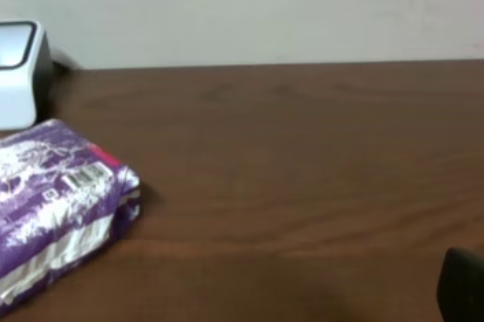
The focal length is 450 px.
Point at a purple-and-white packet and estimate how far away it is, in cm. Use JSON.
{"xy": [25, 203], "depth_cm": 28.1}
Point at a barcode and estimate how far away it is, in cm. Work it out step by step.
Location: (89, 174)
Opposite edges: (69, 184), (105, 166)
Span in the image = sqrt((105 - 69)**2 + (184 - 166)**2) = 40 px
Actual span ~ 2.8 cm
Depth = focal length * actual span / span in the image = 450 * 2.8 / 40 = 31.5 cm
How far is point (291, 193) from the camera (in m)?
0.373
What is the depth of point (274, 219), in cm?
34.6
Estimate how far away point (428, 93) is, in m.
0.521
